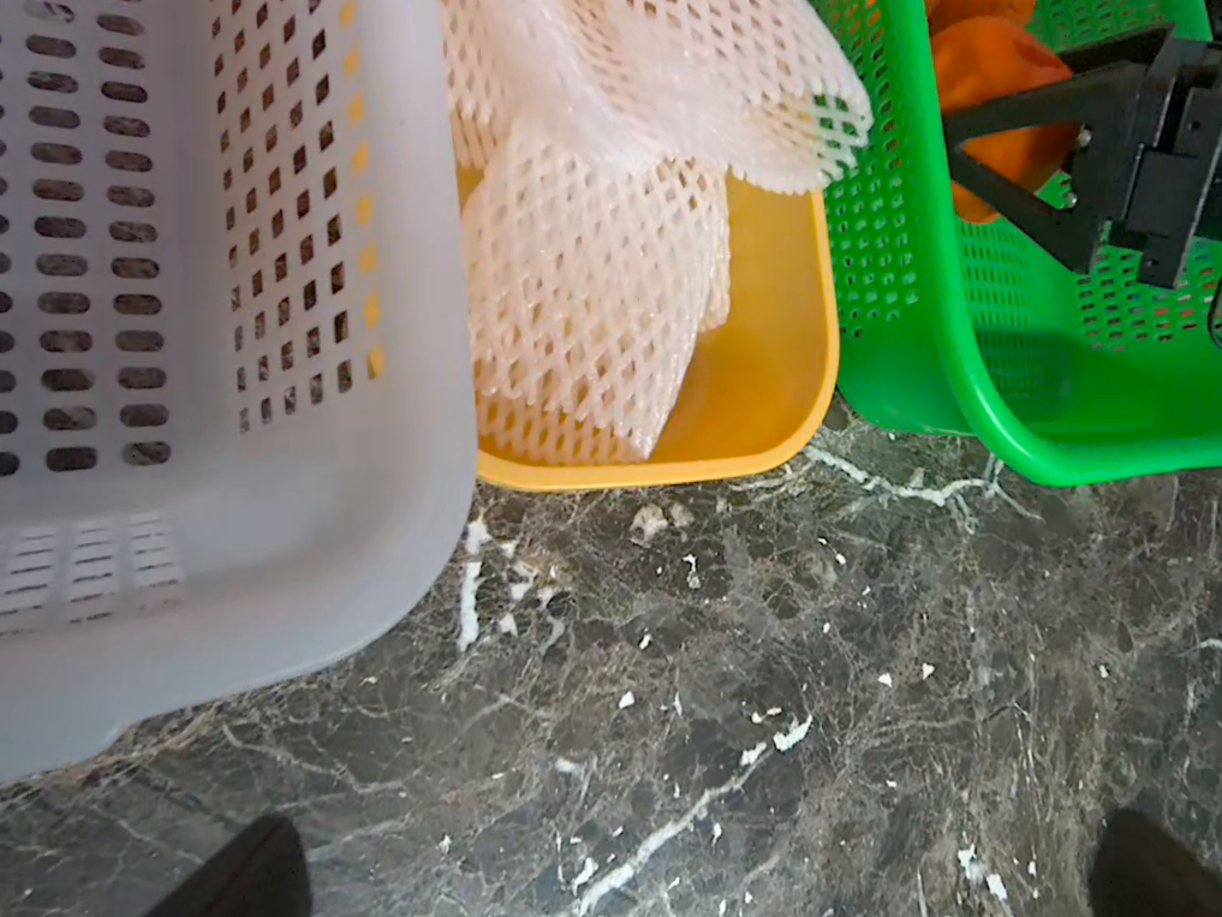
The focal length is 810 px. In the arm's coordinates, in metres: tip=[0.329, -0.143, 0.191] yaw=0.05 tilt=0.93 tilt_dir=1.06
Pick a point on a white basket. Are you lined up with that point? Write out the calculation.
White basket: at (18, 365)
Spot straight below the gripper: (342, 731)
Offset right in the picture ≈ -0.088 m
Offset up in the picture ≈ 0.086 m
Picture right, in the arm's axes = (cos(yaw), sin(yaw)) = (cos(0.05), sin(0.05)) = (0.999, 0.050)
Picture up, in the arm's axes = (-sin(yaw), cos(yaw)) = (-0.050, 0.999)
Move = offset right · picture right + offset up · picture up = -0.088 · (0.999, 0.050) + 0.086 · (-0.050, 0.999) = (-0.092, 0.082) m
Goal = tip + move = (0.329, -0.143) + (-0.092, 0.082) = (0.237, -0.061) m
Distance to move = √((-0.092)² + 0.082²) = 0.123 m
Lined up (within 0.02 m)? 0.123 ≥ 0.02, so no
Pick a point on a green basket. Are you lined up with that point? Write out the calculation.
Green basket: at (1027, 355)
Spot straight below the gripper: (342, 731)
Offset right in the picture ≈ 0.345 m
Offset up in the picture ≈ 0.167 m
Picture right, in the arm's axes = (cos(yaw), sin(yaw)) = (cos(0.05), sin(0.05)) = (0.999, 0.050)
Picture up, in the arm's axes = (-sin(yaw), cos(yaw)) = (-0.050, 0.999)
Move = offset right · picture right + offset up · picture up = 0.345 · (0.999, 0.050) + 0.167 · (-0.050, 0.999) = (0.336, 0.184) m
Goal = tip + move = (0.329, -0.143) + (0.336, 0.184) = (0.665, 0.041) m
Distance to move = √(0.336² + 0.184²) = 0.383 m
Lined up (within 0.02 m)? 0.383 ≥ 0.02, so no
